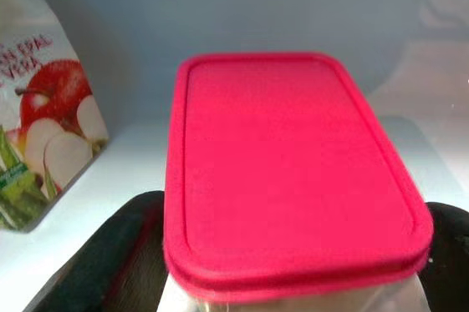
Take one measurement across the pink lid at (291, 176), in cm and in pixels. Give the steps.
True span ~ 5.9 cm
Edges: (166, 180), (407, 173)
Span in pixels = sqrt((407 - 166)**2 + (180 - 173)**2) = 241 px
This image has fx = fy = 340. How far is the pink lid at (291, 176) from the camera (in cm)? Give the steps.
Depth = focal length * true span / span in pixels = 340 * 5.9 / 241 = 8.3 cm
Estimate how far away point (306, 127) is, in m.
0.095
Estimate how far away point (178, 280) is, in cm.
6.4
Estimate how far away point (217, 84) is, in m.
0.107
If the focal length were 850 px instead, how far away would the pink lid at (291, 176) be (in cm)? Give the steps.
Depth = focal length * true span / span in pixels = 850 * 5.9 / 241 = 20.8 cm
